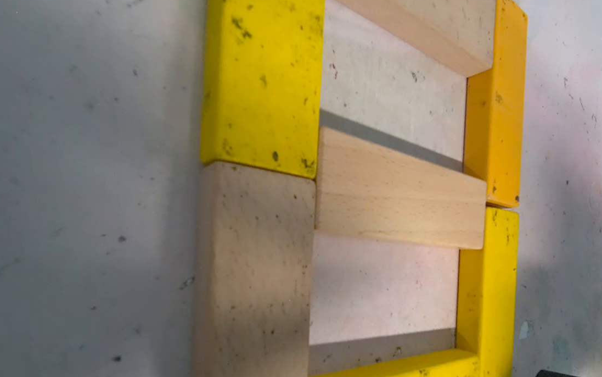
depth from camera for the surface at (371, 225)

Maybe 0.121 meters.

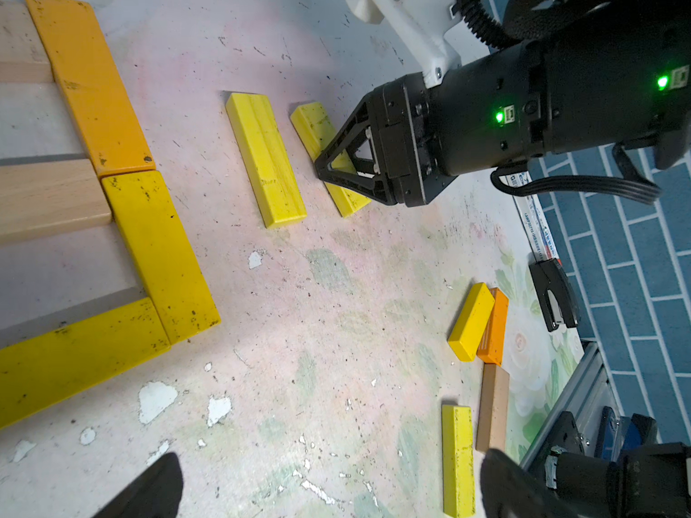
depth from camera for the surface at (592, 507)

Maybe 0.329 meters.

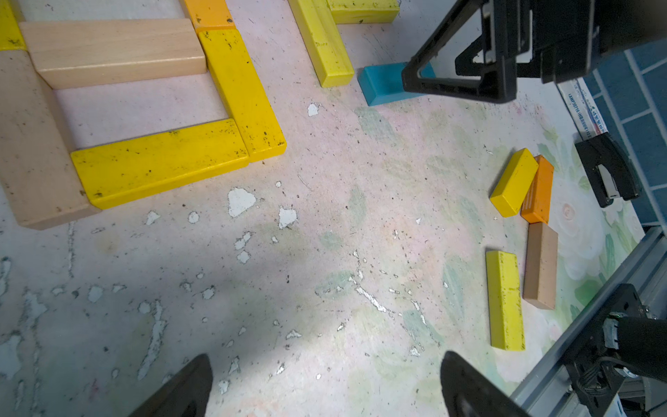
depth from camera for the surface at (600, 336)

Maybe 0.277 meters.

